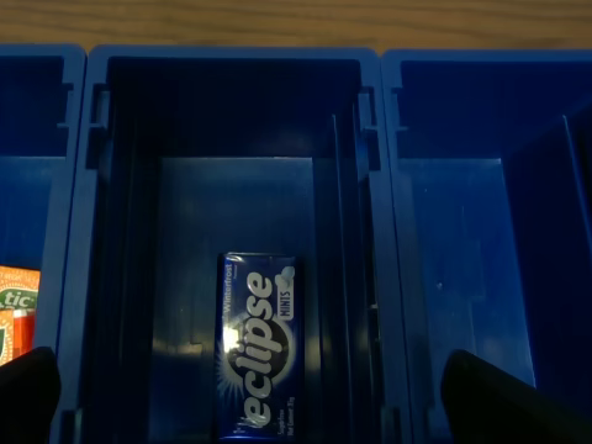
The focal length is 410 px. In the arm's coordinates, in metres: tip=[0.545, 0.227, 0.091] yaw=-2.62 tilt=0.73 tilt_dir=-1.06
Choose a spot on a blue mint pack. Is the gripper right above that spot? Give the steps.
Blue mint pack: pixel (259, 345)
Going straight down, the gripper lands at: (253, 339)
Error right in the picture: about 0.003 m
Error up in the picture: about -0.003 m
Picture right, in the arm's axes = (cos(yaw), sin(yaw)) = (cos(-2.62), sin(-2.62)) = (-0.867, -0.498)
Picture up, in the arm's axes = (-sin(yaw), cos(yaw)) = (0.498, -0.867)
Move = error right * picture right + error up * picture up = 0.003 * (-0.867, -0.498) + (-0.003) * (0.498, -0.867) = (-0.004, 0.001) m
Target = tip + move = (0.545, 0.227) + (-0.004, 0.001) = (0.541, 0.228) m
Length of the move = sqrt((-0.004)^2 + 0.001^2) = 0.004 m
Lined up (within 0.02 m)? 0.004 < 0.02, so yes
